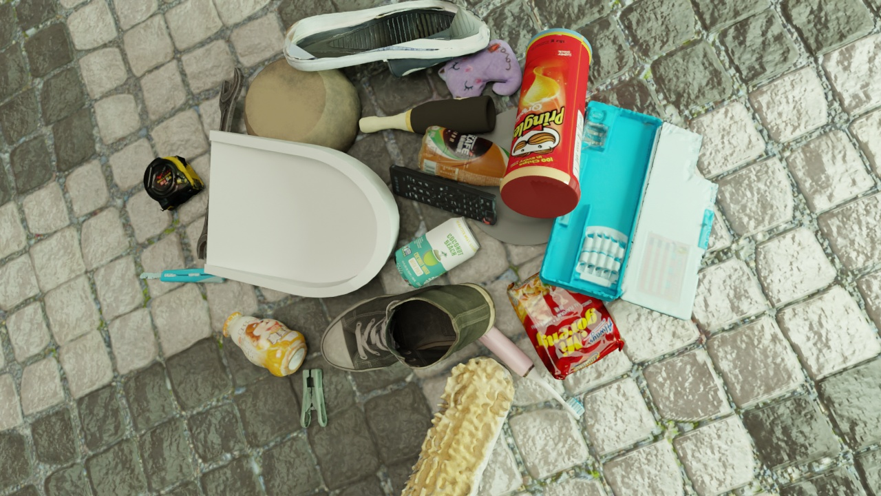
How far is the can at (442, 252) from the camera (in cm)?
79.0
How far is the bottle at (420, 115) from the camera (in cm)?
82.1
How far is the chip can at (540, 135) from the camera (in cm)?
72.8
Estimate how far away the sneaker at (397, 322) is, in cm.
74.6
